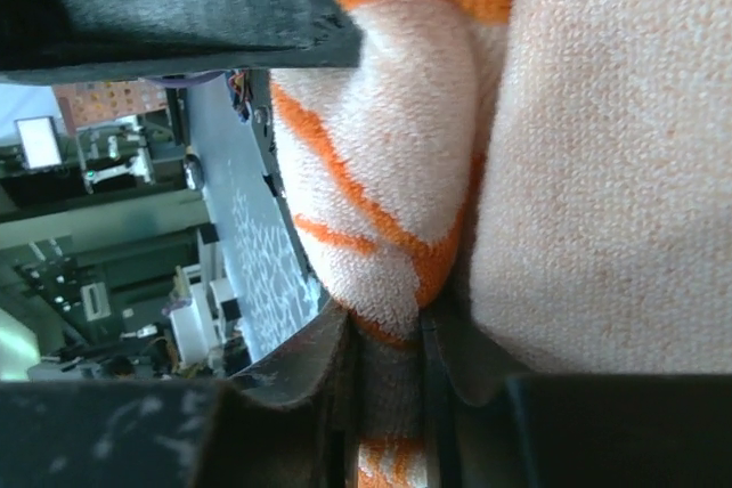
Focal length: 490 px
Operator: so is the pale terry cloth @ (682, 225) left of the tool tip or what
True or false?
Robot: false
